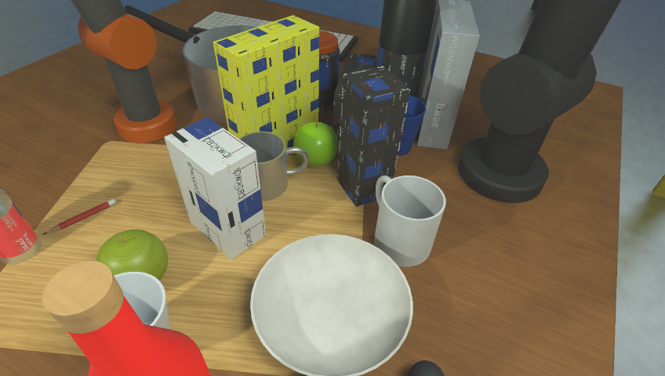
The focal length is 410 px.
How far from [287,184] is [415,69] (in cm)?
30.7

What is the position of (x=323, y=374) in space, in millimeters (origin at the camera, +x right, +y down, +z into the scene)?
(-9, 196, 432)

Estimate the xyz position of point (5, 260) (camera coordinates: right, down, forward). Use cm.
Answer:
(-43.6, 9.7, 54.8)

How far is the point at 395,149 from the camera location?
23.75 inches

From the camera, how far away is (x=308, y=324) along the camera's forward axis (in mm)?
502

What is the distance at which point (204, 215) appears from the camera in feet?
1.814

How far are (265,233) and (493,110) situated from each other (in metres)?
0.383

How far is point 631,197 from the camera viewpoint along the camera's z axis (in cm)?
173.1

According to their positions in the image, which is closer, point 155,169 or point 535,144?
point 535,144

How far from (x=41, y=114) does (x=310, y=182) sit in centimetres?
56.4

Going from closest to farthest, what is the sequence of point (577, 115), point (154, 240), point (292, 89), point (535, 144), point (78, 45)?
point (154, 240)
point (535, 144)
point (292, 89)
point (577, 115)
point (78, 45)

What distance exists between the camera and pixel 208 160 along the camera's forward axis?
0.478 meters

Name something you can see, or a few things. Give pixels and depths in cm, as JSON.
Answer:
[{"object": "pencil", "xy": [82, 215], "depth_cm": 61.1}, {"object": "bowl", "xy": [331, 306], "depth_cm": 52.0}, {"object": "box", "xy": [369, 130], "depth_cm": 55.5}]

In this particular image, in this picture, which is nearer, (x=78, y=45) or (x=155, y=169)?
(x=155, y=169)

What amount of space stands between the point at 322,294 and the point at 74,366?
0.960 feet

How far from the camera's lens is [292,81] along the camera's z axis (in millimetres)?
671

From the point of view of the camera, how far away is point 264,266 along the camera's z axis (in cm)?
51.1

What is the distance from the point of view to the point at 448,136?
75.1cm
